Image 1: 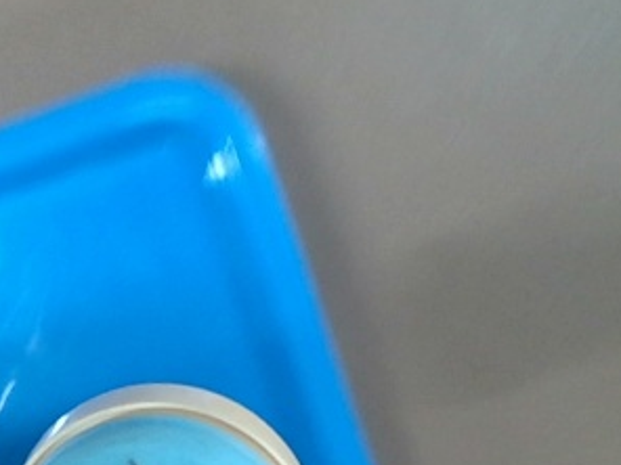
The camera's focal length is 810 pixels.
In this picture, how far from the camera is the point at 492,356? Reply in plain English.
33 centimeters or so.

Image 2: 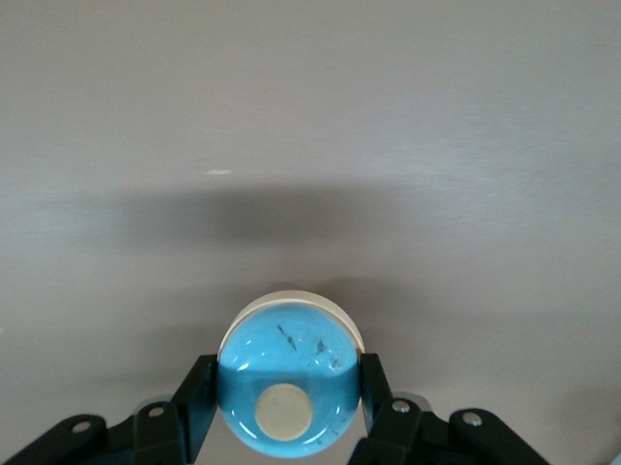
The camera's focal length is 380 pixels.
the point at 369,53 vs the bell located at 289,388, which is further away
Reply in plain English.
My answer is the point at 369,53.

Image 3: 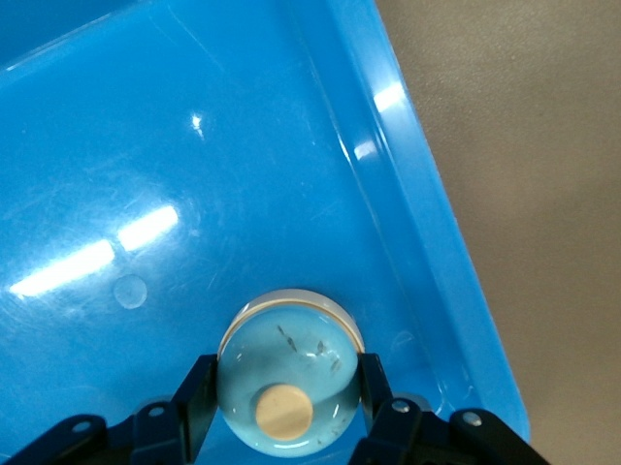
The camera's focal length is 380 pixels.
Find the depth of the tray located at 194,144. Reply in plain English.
Approximately 16 centimeters.

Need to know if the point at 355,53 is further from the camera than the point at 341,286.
no

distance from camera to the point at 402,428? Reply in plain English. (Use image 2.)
10 centimeters, roughly.

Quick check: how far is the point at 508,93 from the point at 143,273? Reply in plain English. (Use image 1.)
16 centimeters

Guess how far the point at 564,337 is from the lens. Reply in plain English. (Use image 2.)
Somewhere near 18 centimeters.

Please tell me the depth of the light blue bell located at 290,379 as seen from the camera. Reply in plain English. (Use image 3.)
Maybe 13 centimeters.

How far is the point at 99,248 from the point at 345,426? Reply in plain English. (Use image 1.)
Around 12 centimeters.

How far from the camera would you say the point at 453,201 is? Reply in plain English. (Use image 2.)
18 centimeters.

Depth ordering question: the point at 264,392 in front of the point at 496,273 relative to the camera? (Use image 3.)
yes

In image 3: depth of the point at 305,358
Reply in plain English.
Roughly 13 centimeters from the viewpoint.

